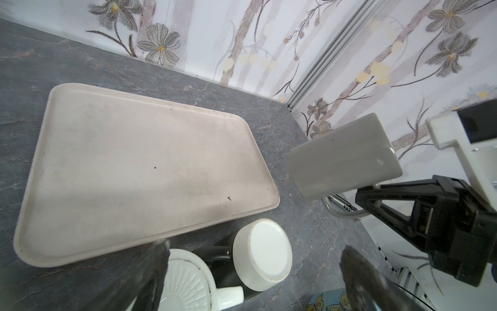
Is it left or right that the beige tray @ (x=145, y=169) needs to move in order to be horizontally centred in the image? Right.
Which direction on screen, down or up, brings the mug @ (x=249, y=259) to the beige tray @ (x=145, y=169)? Up.
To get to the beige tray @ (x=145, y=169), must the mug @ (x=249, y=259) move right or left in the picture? Left.
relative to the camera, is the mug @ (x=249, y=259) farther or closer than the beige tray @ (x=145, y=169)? Closer.
